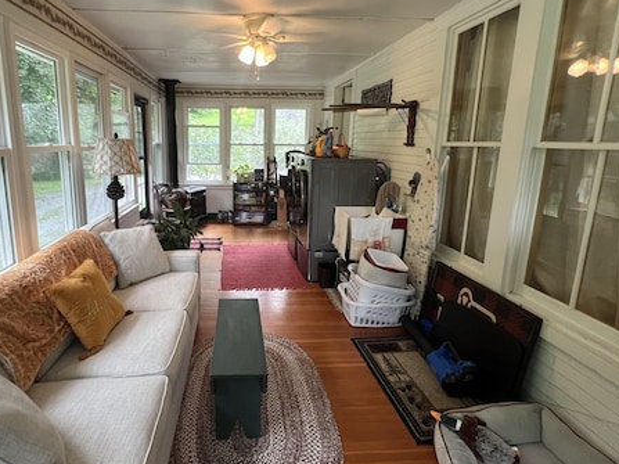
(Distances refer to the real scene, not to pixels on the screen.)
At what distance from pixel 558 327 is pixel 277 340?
1648mm

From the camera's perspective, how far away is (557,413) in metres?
1.93

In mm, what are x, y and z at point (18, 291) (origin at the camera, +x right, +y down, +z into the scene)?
(-1352, 276, 1372)

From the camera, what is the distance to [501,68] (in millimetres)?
2232

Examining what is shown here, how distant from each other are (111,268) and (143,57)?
280 centimetres

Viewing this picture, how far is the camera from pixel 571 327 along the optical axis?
186cm

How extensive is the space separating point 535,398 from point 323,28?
294 centimetres

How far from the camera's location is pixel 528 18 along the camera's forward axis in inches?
76.0

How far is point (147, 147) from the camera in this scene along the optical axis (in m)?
4.46

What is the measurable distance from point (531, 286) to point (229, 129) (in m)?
5.06

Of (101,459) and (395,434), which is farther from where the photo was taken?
(395,434)

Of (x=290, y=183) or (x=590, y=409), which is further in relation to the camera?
(x=290, y=183)

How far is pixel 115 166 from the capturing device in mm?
2478

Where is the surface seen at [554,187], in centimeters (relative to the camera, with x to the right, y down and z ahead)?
(126, -25, 198)

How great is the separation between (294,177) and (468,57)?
2117mm

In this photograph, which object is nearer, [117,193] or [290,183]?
[117,193]

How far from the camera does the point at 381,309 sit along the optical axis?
9.46ft

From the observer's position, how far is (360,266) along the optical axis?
2.89 m

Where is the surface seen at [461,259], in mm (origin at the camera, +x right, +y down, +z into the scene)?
(1059, 183, 2633)

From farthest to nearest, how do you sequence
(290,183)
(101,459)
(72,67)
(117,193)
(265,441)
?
(290,183)
(117,193)
(72,67)
(265,441)
(101,459)

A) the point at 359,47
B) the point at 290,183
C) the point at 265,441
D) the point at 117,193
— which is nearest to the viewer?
the point at 265,441

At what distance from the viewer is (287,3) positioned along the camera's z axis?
2.23 meters

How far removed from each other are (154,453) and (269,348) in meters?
1.31
